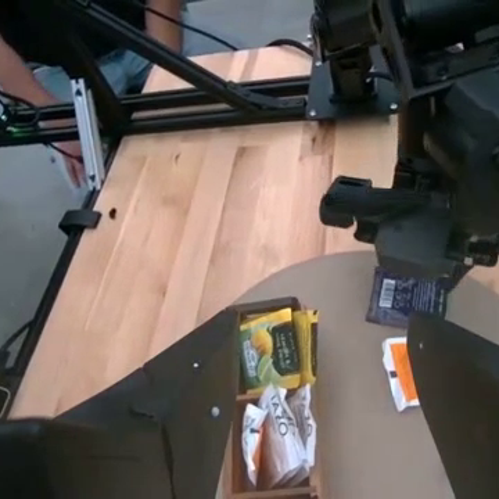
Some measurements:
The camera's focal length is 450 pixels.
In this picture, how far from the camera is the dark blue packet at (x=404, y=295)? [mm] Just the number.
457
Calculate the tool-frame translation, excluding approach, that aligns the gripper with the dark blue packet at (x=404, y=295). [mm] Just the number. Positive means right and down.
(+108, +147)
